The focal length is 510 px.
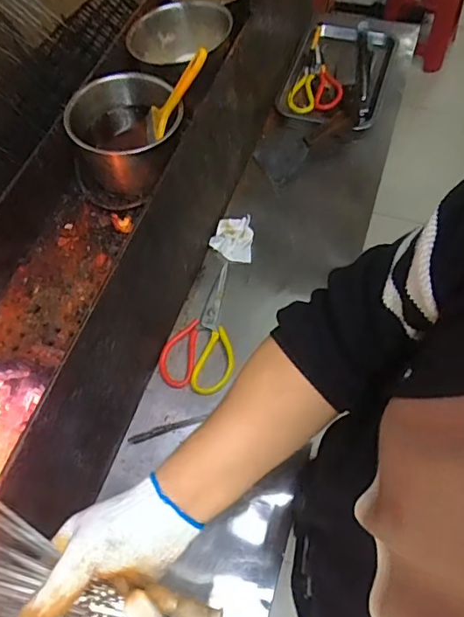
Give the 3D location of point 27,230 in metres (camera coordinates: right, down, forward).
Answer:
(-0.283, -0.109, 0.692)

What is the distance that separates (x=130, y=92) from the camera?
2.348 feet

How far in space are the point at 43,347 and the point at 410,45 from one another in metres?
0.963

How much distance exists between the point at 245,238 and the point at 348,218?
19.5cm

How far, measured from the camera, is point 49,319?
2.116ft

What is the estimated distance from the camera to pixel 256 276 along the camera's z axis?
840 millimetres

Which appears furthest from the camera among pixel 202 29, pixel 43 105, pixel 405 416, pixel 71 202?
pixel 43 105

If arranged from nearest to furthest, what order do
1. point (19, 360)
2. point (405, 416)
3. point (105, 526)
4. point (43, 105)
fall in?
point (405, 416) < point (105, 526) < point (19, 360) < point (43, 105)

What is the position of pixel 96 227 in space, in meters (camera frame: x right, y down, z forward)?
(-0.191, -0.114, 0.706)

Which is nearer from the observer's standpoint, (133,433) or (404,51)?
(133,433)

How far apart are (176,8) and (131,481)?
719 mm

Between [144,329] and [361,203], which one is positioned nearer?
[144,329]

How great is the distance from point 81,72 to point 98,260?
53.0cm

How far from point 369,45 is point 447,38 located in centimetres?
117.5

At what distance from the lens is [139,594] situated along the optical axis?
0.402m

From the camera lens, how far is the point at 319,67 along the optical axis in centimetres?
105.5

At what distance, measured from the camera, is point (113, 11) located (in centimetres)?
105.3

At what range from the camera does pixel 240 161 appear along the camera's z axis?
35.53 inches

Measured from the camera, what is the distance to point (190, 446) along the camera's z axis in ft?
1.439

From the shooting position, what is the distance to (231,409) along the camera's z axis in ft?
1.436

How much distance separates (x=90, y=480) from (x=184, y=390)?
180 millimetres

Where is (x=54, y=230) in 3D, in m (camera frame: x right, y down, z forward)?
(-0.252, -0.112, 0.712)

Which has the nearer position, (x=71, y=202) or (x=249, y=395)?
(x=249, y=395)
